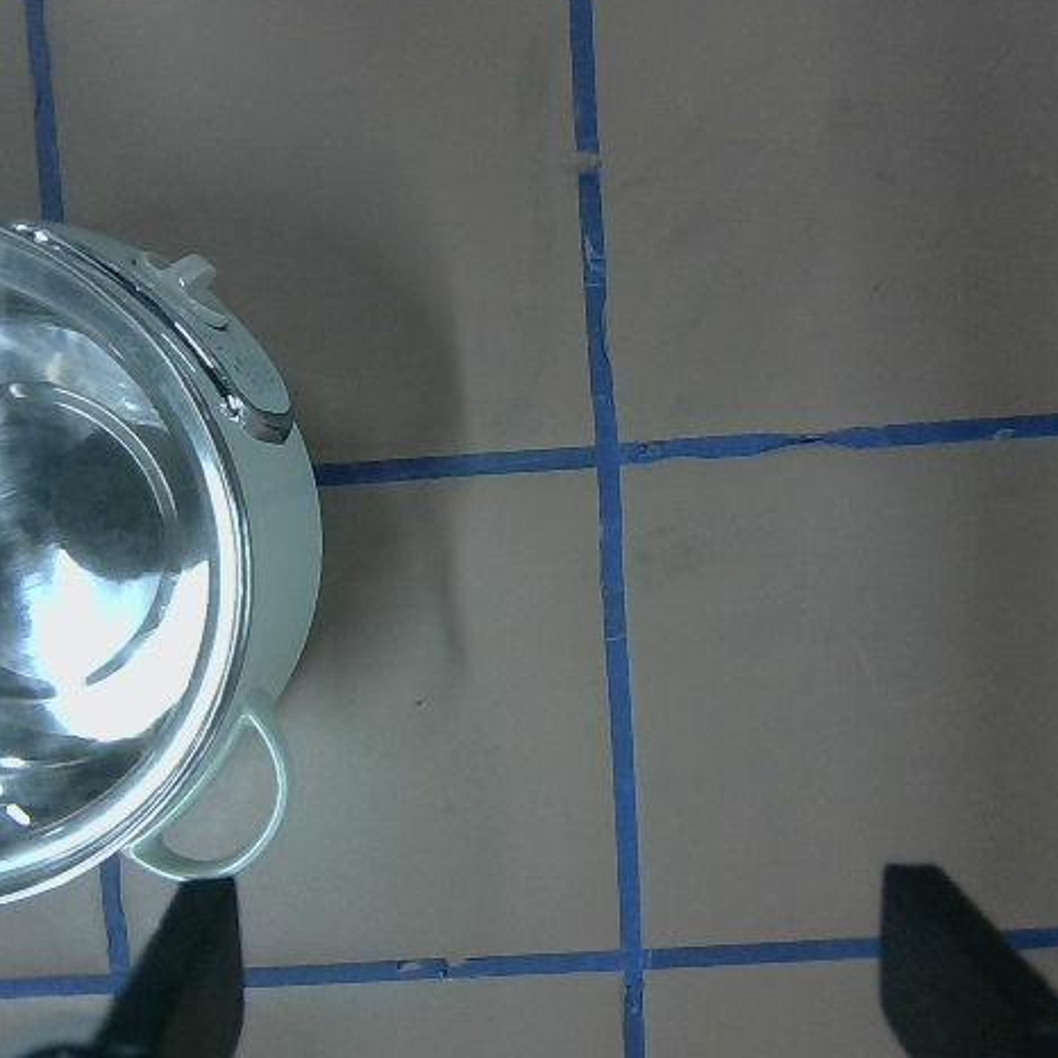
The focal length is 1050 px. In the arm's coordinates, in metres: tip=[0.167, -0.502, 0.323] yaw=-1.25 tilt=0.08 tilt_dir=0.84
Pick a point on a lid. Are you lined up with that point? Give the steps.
Lid: pixel (42, 584)
Going straight down, the gripper lands at: (532, 623)
Error right in the image ~ -0.199 m
Error up in the image ~ 0.027 m
Image right, in the arm's axes = (cos(yaw), sin(yaw)) = (cos(-1.25), sin(-1.25)) = (0.315, -0.949)
Image up, in the arm's axes = (-sin(yaw), cos(yaw)) = (0.949, 0.315)
Move = error right * image right + error up * image up = -0.199 * (0.315, -0.949) + 0.027 * (0.949, 0.315) = (-0.037, 0.197) m
New position = tip + move = (0.167, -0.502) + (-0.037, 0.197) = (0.130, -0.305) m
Length of the move = sqrt((-0.037)**2 + 0.197**2) = 0.200 m
Lined up (within 0.02 m)? 0.200 >= 0.02, so no
